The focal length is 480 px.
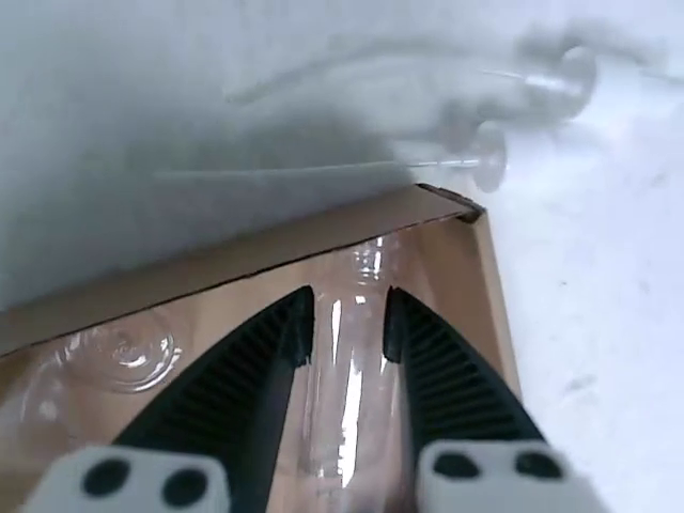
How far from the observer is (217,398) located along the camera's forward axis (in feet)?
0.315

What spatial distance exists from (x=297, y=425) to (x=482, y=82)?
0.142m

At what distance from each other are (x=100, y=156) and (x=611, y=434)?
8.89 inches

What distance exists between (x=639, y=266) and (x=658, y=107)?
0.061m

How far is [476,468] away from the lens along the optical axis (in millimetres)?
76

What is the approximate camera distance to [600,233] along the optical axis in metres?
0.186

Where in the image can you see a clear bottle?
(342, 410)

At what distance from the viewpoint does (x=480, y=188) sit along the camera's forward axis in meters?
0.175

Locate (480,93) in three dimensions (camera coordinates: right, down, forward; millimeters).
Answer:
(44, -57, 168)

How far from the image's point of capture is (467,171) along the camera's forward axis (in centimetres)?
17.3

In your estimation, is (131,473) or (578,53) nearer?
(131,473)

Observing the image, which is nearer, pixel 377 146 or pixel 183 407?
pixel 183 407

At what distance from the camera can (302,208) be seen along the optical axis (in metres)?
0.166

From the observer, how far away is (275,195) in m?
0.164

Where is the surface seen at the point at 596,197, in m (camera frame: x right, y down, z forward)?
(0.092, -0.023, 0.183)

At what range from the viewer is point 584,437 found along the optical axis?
20.6 cm

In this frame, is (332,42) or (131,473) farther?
(332,42)

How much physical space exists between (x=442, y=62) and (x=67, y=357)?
0.531ft
